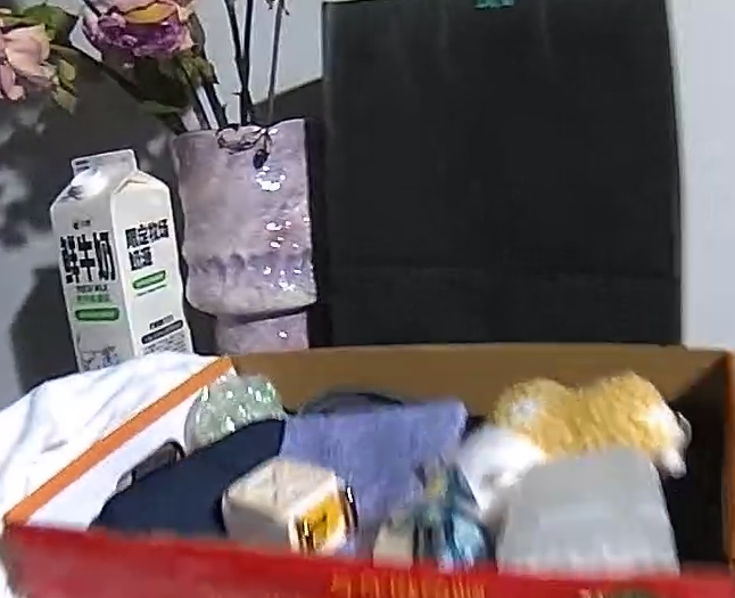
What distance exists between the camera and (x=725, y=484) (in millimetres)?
337

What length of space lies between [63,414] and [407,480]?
260mm

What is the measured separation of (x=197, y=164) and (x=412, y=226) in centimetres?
17.6

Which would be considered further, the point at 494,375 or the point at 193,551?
the point at 494,375

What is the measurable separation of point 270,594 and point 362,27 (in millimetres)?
420

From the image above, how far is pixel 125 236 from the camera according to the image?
64.2 cm

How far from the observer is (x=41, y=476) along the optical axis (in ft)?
1.541

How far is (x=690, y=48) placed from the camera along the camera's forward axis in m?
0.590

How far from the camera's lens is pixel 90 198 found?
63.7cm

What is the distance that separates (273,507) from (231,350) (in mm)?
342

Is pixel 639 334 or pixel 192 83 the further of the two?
pixel 192 83

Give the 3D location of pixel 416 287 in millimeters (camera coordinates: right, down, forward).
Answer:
(35, -8, 607)

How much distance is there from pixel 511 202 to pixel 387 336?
13.7 centimetres

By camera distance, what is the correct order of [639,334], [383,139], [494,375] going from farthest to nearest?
[383,139] > [639,334] > [494,375]

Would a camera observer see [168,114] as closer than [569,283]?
No

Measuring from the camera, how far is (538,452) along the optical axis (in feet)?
1.251

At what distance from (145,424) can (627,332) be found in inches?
12.26

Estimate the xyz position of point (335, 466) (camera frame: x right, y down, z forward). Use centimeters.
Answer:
(-1.6, 8.2, 40.9)

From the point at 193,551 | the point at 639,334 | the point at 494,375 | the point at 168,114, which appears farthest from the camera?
the point at 168,114

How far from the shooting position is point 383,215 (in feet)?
1.998

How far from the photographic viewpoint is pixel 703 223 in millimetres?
616

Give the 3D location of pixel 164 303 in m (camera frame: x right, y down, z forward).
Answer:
(-0.164, 0.000, 0.679)

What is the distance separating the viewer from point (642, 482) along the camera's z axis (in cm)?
30.7
